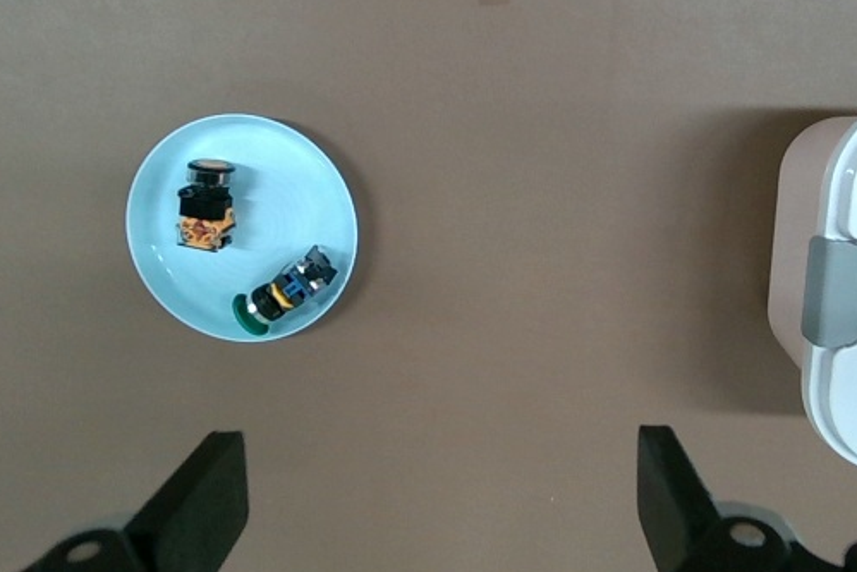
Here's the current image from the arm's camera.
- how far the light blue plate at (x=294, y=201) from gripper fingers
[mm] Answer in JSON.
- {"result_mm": 404}
